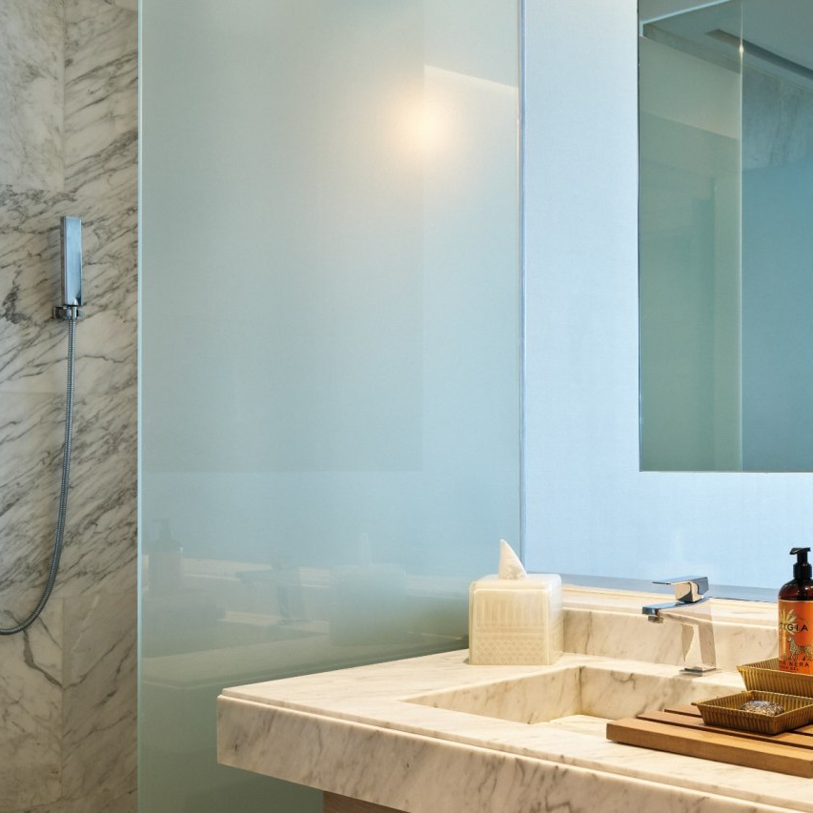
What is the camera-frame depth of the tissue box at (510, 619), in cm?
164.6
